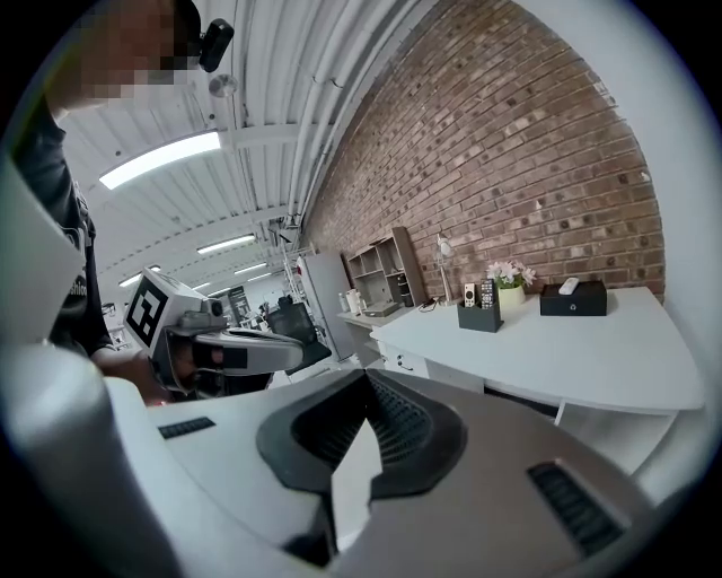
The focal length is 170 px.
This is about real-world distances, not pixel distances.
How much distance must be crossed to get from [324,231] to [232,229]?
1918 millimetres

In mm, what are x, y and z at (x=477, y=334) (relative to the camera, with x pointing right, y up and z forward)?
(416, -174, 554)

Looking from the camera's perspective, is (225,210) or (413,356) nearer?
(413,356)

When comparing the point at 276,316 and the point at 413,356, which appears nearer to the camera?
the point at 413,356

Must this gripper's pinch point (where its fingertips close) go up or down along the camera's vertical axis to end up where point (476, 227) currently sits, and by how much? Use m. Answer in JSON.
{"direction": "up", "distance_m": 0.380}

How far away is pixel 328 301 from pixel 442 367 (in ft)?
5.517

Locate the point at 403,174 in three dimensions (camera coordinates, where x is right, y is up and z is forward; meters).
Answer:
(0.274, 0.816, 1.084)

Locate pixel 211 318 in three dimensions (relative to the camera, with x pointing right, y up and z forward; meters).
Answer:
(-0.176, -0.036, 0.155)

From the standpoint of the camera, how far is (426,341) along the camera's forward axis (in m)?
0.662

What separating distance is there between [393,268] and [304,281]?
4.618 feet

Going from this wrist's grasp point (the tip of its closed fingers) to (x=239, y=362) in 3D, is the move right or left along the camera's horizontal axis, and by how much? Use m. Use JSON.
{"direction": "left", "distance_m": 0.106}

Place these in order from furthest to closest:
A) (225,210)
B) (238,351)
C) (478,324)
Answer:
(225,210) > (478,324) > (238,351)

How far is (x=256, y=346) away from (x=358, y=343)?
197.8cm

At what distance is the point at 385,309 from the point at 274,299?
3.785m

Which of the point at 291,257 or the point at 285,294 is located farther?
the point at 285,294

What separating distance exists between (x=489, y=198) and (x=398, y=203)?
68.1 cm

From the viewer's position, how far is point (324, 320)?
212.0 centimetres

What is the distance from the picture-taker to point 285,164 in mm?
2039

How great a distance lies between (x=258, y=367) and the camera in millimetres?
136

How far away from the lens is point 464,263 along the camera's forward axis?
94.0 centimetres

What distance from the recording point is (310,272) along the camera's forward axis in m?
2.102

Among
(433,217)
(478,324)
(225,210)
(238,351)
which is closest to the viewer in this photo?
(238,351)

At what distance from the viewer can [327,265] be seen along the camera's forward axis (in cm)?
222.6

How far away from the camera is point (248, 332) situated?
0.177 metres

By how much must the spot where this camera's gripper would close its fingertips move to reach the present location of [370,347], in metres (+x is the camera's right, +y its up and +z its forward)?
(0.071, -0.653, 1.850)

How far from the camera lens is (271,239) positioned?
3824 millimetres

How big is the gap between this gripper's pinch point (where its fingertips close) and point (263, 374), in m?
0.124
